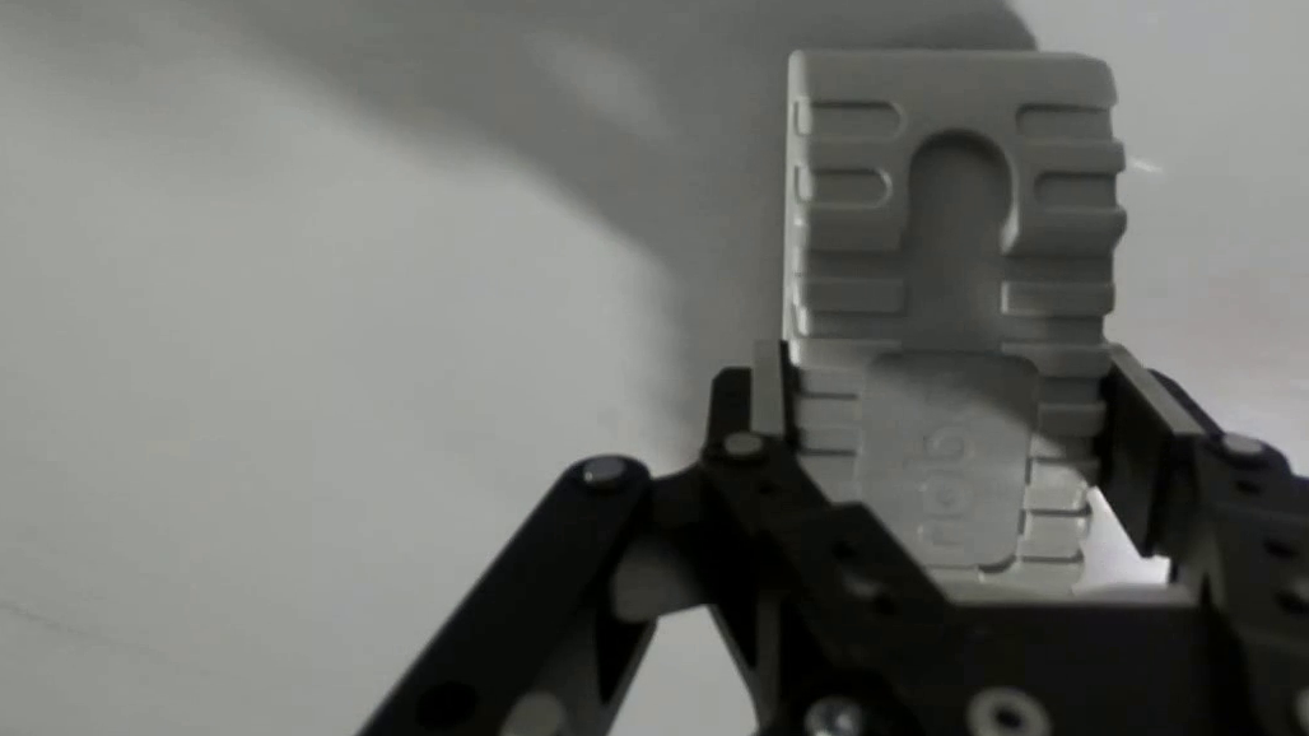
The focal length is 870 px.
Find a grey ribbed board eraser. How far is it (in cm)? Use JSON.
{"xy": [953, 149], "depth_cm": 14.3}
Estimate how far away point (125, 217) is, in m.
0.191
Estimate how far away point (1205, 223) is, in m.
0.186
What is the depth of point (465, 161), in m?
0.185
